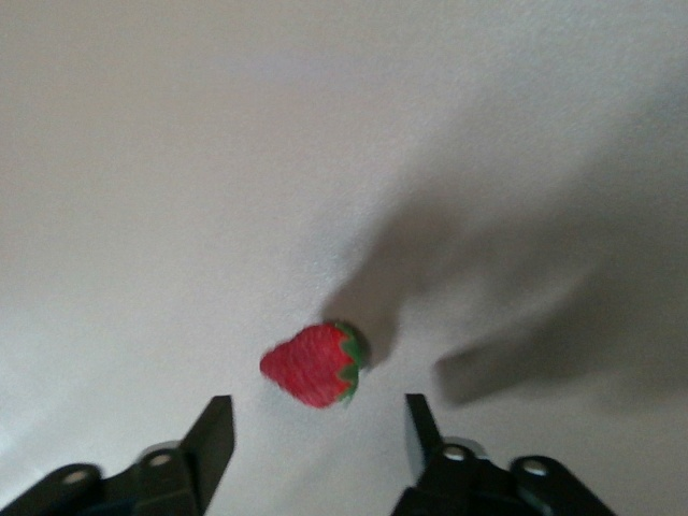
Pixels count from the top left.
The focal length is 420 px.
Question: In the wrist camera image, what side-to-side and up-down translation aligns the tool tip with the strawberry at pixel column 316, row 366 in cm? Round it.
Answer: left by 0 centimetres, then up by 2 centimetres

